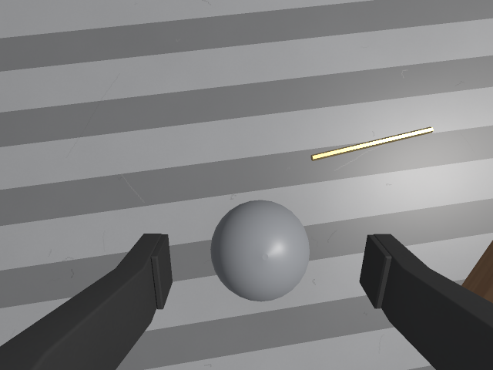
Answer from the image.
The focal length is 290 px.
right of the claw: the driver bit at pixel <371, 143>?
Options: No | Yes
Yes

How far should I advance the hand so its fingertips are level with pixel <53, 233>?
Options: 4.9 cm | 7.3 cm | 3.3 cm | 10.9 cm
3.3 cm

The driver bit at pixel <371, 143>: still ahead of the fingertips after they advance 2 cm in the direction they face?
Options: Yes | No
Yes

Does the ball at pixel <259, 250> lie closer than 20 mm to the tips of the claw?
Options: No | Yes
Yes

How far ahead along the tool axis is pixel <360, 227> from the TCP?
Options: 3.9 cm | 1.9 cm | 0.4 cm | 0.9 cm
3.9 cm

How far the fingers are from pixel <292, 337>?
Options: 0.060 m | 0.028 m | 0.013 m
0.060 m

